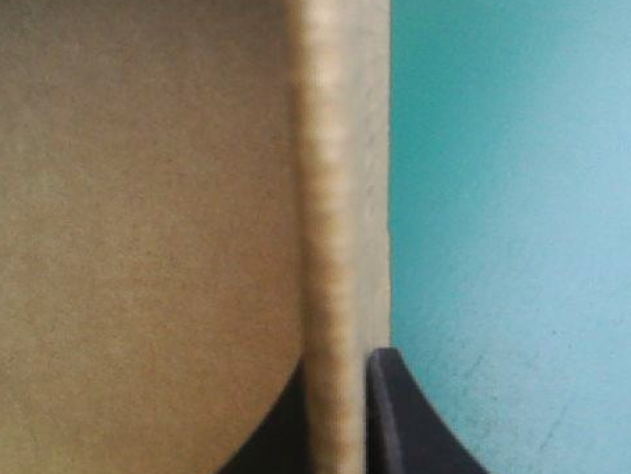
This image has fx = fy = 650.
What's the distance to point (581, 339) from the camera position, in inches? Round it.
13

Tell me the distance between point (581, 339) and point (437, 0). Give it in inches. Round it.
10

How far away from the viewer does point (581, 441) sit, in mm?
312

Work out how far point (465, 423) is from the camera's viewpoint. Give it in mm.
326

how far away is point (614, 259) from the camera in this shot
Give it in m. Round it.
0.35

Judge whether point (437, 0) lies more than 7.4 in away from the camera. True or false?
true

